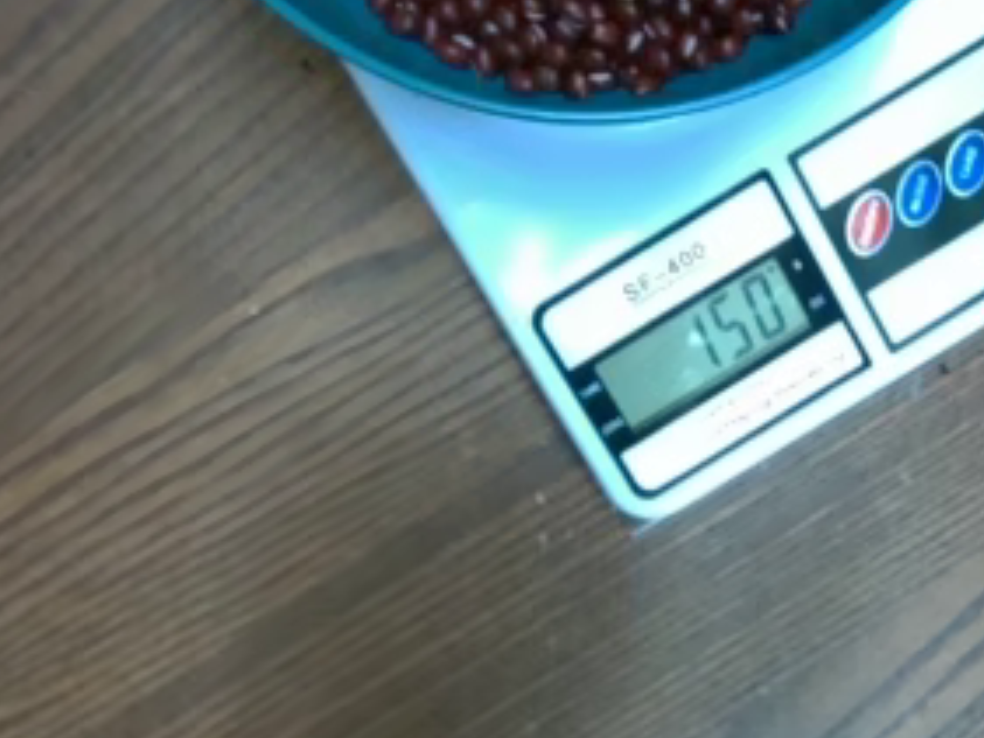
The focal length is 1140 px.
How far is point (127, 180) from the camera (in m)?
0.29
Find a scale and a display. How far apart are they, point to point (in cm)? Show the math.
Scale: at (740, 253), depth ~ 28.0 cm
Display: at (740, 323), depth ~ 28.6 cm
Offset in the image plane ~ 1.6 cm
Depth offset = 28.6 - 28.0 = 0.6 cm
Distance = sqrt(offset in the image plane**2 + depth offset**2) = sqrt(1.6**2 + 0.6**2) = 1.7 cm
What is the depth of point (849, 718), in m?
0.32
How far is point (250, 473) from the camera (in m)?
0.30
